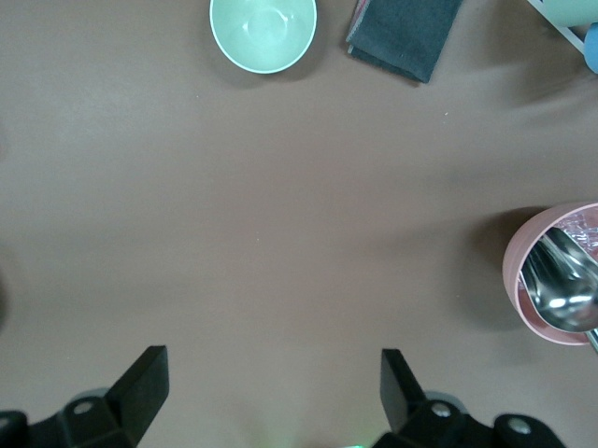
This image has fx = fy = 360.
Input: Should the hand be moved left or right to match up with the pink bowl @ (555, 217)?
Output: Right
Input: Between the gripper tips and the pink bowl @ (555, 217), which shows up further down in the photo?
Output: The gripper tips
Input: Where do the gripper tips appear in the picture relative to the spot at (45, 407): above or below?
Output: Above
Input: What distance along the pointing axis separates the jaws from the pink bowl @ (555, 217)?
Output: 28.6 centimeters
